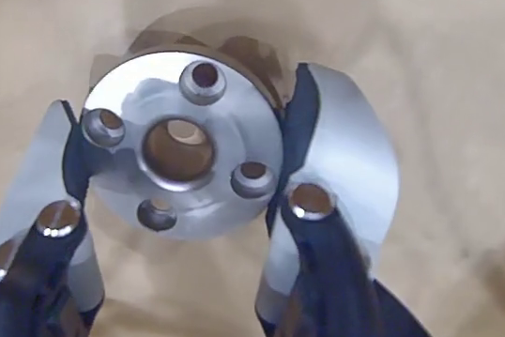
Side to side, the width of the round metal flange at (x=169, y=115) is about 1.8 inches.
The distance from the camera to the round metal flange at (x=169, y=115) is 4.2 inches.
